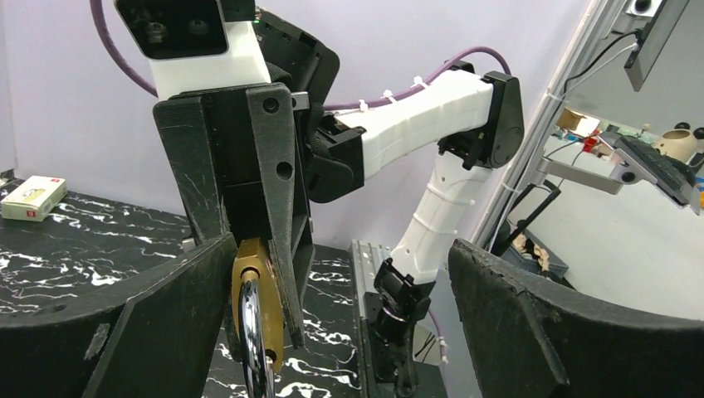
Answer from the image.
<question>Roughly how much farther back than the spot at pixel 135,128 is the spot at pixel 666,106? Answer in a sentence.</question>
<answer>The extra depth of the spot at pixel 666,106 over the spot at pixel 135,128 is 178.7 centimeters.</answer>
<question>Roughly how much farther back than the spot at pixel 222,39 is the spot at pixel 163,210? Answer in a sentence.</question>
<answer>The extra depth of the spot at pixel 163,210 over the spot at pixel 222,39 is 60.4 centimeters.</answer>
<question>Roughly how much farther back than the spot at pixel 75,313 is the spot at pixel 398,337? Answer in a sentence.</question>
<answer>The extra depth of the spot at pixel 398,337 over the spot at pixel 75,313 is 50.9 centimeters.</answer>
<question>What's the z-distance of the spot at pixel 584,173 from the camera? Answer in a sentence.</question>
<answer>Looking through the camera, the spot at pixel 584,173 is about 78.7 centimeters away.</answer>
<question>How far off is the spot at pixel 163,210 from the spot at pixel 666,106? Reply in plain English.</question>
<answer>Straight-line distance, the spot at pixel 666,106 to the spot at pixel 163,210: 326.0 centimeters.</answer>
